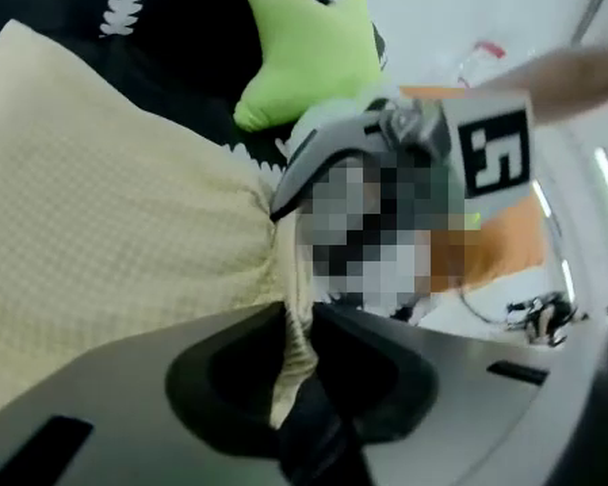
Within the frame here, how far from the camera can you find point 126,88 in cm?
12.3

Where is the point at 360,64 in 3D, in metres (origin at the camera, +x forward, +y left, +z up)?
(0.238, -0.094, 0.271)

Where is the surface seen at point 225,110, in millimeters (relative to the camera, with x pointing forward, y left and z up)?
(203, 95, 158)

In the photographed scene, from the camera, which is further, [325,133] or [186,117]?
[186,117]

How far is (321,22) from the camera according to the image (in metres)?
0.181

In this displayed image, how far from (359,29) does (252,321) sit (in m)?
0.420

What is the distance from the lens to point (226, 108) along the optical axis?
0.207m

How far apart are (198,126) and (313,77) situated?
16.8 cm

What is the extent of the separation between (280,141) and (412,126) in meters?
0.211

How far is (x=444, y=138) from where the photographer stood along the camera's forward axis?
0.345 feet

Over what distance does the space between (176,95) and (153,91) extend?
0.087 ft

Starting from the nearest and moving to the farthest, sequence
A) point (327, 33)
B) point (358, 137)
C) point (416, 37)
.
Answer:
point (358, 137), point (327, 33), point (416, 37)

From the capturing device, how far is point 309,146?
0.137 m

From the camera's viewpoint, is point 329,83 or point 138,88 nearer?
point 138,88

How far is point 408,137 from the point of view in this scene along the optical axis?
0.113m

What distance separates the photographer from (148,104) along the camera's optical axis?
0.138 meters

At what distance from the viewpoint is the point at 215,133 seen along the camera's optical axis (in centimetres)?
17.8

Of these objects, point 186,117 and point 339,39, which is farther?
point 339,39

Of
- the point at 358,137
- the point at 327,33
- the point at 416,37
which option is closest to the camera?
the point at 358,137

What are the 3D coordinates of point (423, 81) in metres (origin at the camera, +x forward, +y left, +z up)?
(0.651, -0.536, 0.672)

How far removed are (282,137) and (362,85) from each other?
0.503ft

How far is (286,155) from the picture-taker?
26.8cm

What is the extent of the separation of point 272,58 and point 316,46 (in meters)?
0.062
